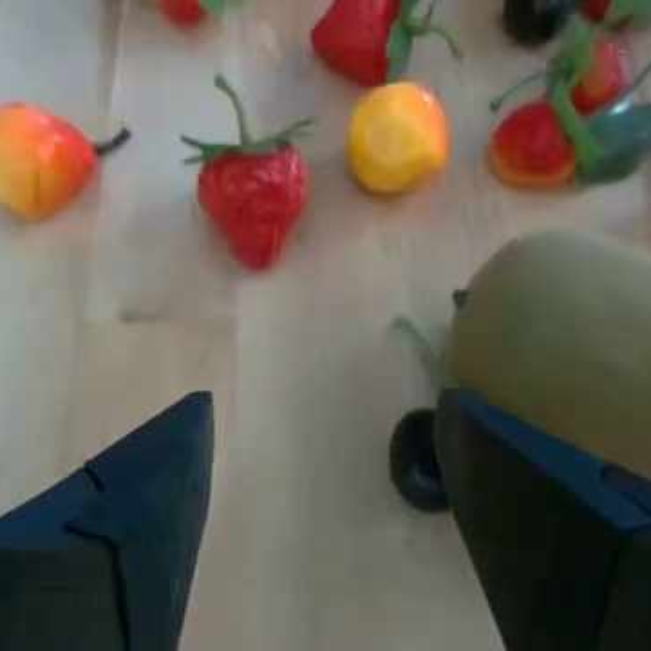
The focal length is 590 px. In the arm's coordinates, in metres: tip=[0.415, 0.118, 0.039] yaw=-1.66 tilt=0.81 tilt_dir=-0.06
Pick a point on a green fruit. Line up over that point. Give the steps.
Green fruit: pixel (601, 346)
Where the gripper would land: (326, 475)
Error right in the image ~ 0.058 m
Error up in the image ~ 0.019 m
Image right, in the arm's axes = (cos(yaw), sin(yaw)) = (cos(-1.66), sin(-1.66)) = (-0.089, -0.996)
Image up, in the arm's axes = (-sin(yaw), cos(yaw)) = (0.996, -0.089)
Move = error right * image right + error up * image up = 0.058 * (-0.089, -0.996) + 0.019 * (0.996, -0.089) = (0.014, -0.059) m
Goal = tip + move = (0.415, 0.118) + (0.014, -0.059) = (0.429, 0.059) m
Length of the move = sqrt(0.014**2 + (-0.059)**2) = 0.061 m
Lined up before the move (within 0.02 m)? 0.061 >= 0.02, so no
